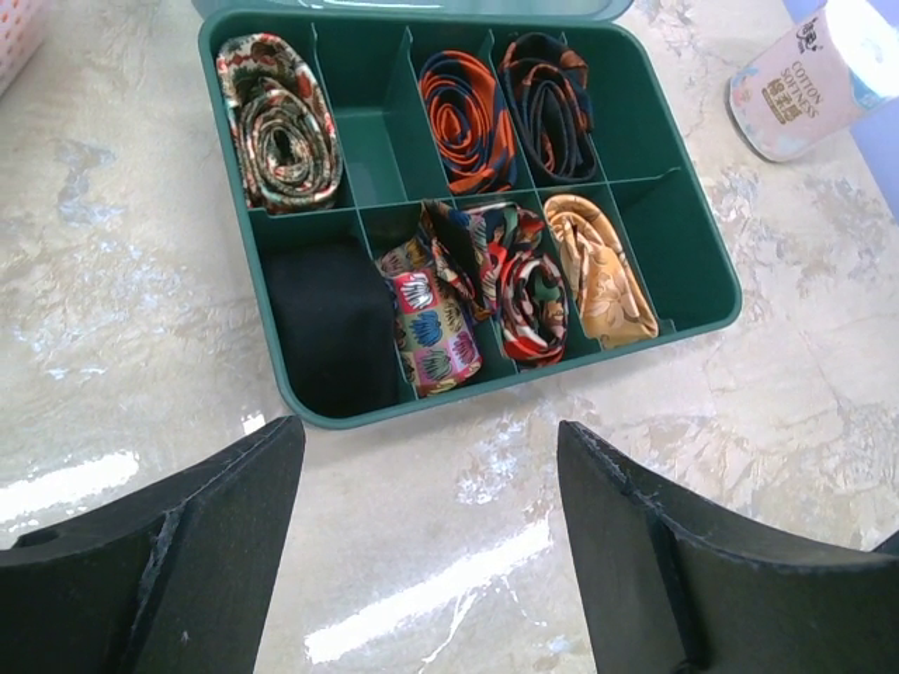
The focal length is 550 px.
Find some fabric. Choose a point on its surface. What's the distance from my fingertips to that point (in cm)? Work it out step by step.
Where the fingertips would meet: pixel (428, 432), depth: about 14.8 cm
Fabric: pixel (278, 118), depth: about 32.3 cm
Forward = object depth - fingertip depth = 32.3 - 14.8 = 17.5 cm
Right of the fingertips: about -9.9 cm
Down from the fingertips: about -15.7 cm
Distance = sqrt(forward^2 + right^2 + down^2) = sqrt(17.5^2 + (-9.9)^2 + (-15.7)^2) = 25.5 cm
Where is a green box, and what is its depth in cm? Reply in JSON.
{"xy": [363, 55], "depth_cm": 34.6}
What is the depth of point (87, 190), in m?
0.322
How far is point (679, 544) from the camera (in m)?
0.072
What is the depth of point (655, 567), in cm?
7.9
